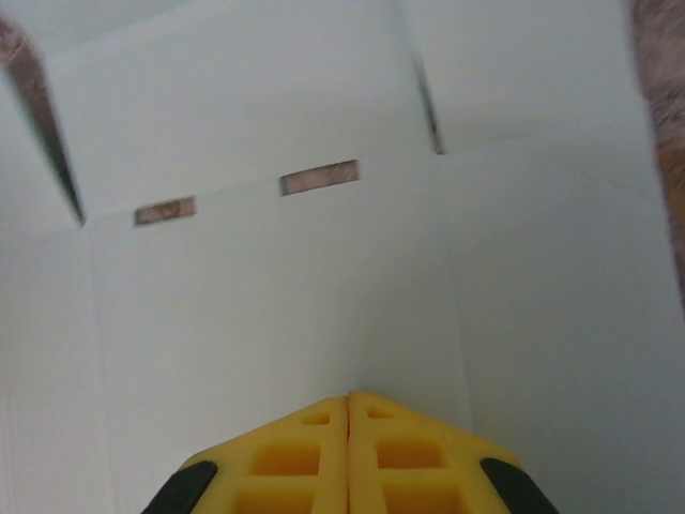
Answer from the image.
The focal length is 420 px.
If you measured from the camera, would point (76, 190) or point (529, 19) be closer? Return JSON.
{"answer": "point (529, 19)"}
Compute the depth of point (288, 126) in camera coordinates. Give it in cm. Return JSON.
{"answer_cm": 10.4}
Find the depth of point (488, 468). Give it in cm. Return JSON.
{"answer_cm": 6.1}
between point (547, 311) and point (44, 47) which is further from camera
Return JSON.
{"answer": "point (44, 47)"}
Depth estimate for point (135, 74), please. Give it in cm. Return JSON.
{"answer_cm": 11.8}
